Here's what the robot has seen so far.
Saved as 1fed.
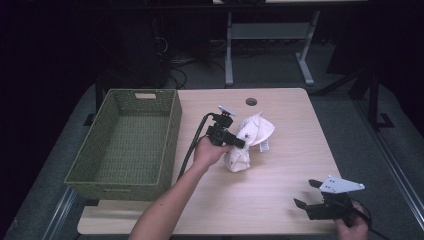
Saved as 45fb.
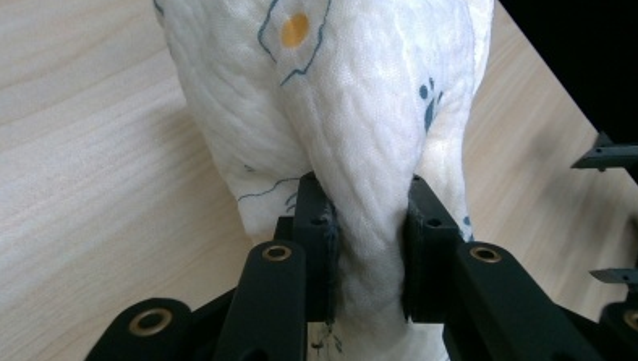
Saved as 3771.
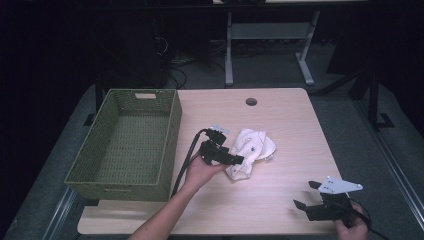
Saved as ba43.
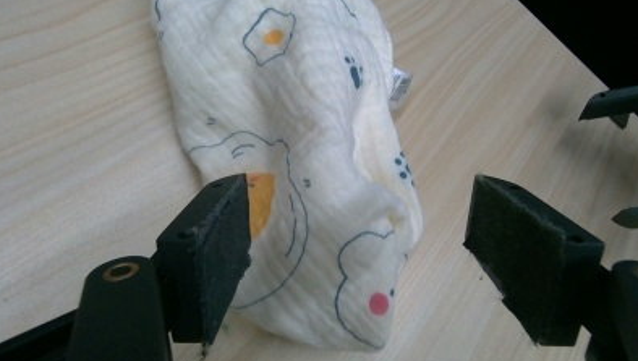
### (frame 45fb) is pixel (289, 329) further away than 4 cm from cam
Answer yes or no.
Yes.

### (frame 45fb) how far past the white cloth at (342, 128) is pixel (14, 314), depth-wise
5.4 cm.

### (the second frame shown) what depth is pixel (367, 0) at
7.6 cm.

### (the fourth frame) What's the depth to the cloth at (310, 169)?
12.6 cm.

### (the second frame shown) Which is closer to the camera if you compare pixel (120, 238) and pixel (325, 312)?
Pixel (325, 312).

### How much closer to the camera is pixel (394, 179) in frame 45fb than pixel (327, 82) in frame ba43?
5.7 cm.

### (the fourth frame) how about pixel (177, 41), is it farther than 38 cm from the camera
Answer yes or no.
No.

